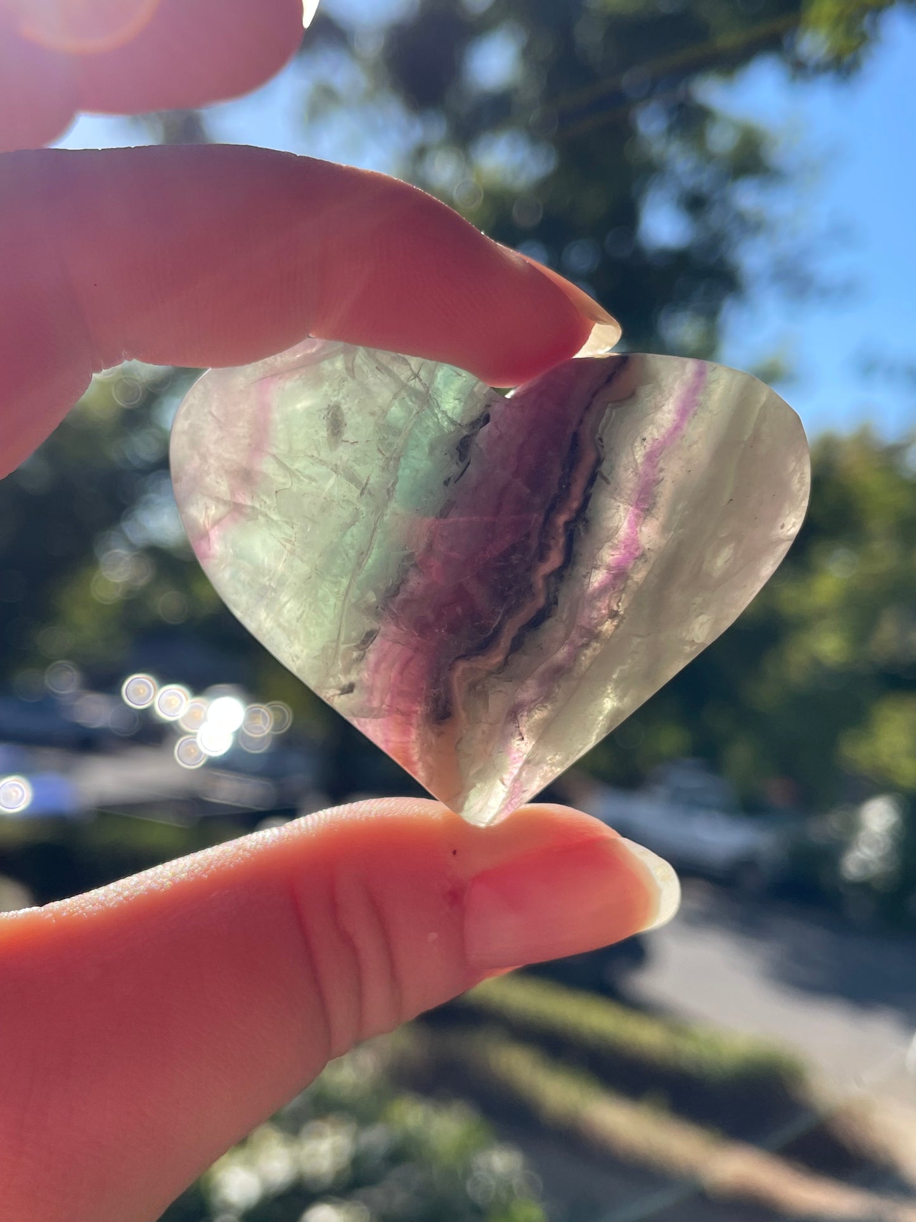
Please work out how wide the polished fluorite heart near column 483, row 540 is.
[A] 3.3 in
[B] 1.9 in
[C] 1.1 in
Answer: [B] 1.9 in
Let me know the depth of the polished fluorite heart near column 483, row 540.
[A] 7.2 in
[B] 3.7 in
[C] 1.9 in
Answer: [B] 3.7 in
